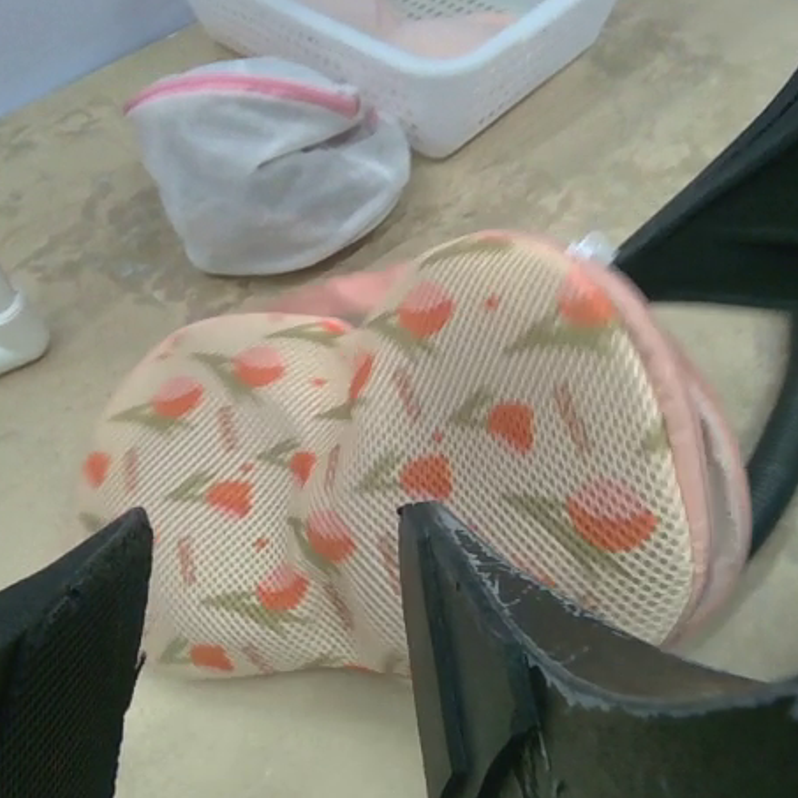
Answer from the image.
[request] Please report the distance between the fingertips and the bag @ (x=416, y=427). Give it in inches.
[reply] 5.7 inches
